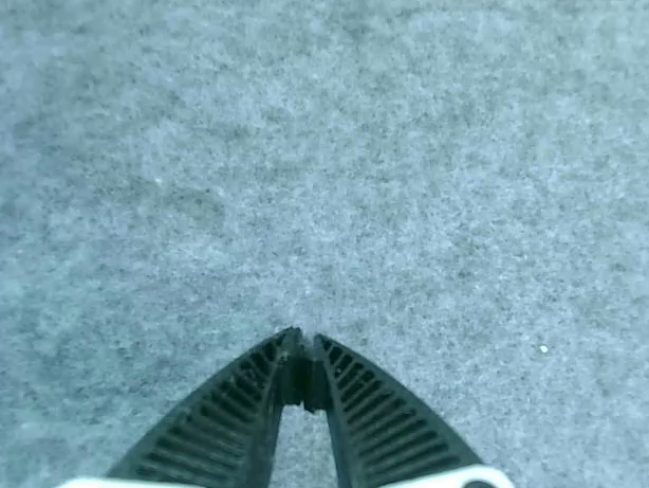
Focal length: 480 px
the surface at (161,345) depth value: 138 millimetres.
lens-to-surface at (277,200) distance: 149 millimetres.
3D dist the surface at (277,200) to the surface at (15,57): 94 millimetres.
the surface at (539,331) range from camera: 145 millimetres.
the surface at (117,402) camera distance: 135 millimetres.
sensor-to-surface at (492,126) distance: 159 millimetres.
